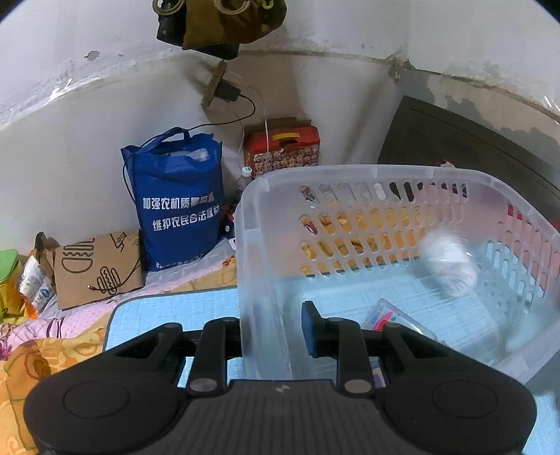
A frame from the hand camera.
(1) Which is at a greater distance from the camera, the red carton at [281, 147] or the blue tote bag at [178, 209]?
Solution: In terms of distance to the camera, between the red carton at [281, 147] and the blue tote bag at [178, 209] the larger belongs to the red carton.
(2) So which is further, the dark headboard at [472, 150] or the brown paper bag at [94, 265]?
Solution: Ranking the dark headboard at [472, 150] and the brown paper bag at [94, 265] by depth, the farther comes out as the dark headboard.
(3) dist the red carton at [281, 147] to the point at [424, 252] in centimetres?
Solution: Measured in 3D, the distance from the red carton at [281, 147] to the point at [424, 252] is 64.4 cm.
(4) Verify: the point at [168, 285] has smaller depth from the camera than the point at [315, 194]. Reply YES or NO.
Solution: NO
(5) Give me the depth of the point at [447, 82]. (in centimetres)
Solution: The point at [447, 82] lies at roughly 73.0 cm from the camera.
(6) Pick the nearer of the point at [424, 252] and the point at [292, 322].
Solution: Comparing the point at [424, 252] and the point at [292, 322], the smaller distance from the camera belongs to the point at [292, 322].
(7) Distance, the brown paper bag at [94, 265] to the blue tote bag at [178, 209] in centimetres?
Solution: A string stretched from the brown paper bag at [94, 265] to the blue tote bag at [178, 209] would measure 32.5 cm.
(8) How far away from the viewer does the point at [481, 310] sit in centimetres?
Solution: Relative to the camera, the point at [481, 310] sits at a depth of 22.1 cm.
